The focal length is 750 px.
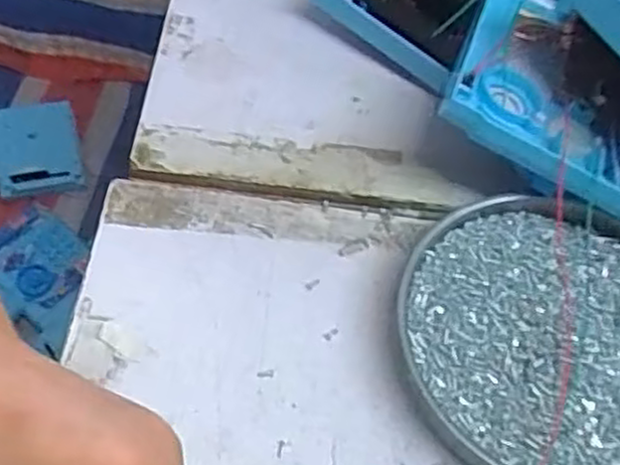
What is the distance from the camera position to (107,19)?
1.188 m

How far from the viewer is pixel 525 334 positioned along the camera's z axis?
1.100 feet

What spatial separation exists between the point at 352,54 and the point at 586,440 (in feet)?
0.762

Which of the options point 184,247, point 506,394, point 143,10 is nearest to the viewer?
point 506,394

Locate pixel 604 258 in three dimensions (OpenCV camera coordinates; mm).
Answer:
(132, 12, 352)

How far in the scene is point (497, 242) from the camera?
350 mm

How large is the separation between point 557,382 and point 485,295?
4.6 cm

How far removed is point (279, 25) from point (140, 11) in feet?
2.626

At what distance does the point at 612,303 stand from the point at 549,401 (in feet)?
0.185

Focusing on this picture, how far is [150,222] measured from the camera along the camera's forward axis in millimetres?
358

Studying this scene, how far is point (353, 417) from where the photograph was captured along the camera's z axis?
1.033ft

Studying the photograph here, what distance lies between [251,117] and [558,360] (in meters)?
0.186

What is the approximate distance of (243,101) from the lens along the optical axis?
39.4cm

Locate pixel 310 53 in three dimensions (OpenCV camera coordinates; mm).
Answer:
(0, -100, 424)

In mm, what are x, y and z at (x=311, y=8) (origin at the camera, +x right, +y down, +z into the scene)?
(0, -129, 439)

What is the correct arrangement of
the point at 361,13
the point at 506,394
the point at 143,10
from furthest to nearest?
the point at 143,10
the point at 361,13
the point at 506,394

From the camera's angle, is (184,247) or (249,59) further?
(249,59)

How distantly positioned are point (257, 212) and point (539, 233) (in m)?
0.131

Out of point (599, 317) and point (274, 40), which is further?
point (274, 40)

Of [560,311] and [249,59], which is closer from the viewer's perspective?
[560,311]

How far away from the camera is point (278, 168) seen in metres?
0.371

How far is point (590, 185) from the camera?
0.332m

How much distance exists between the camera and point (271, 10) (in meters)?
0.444
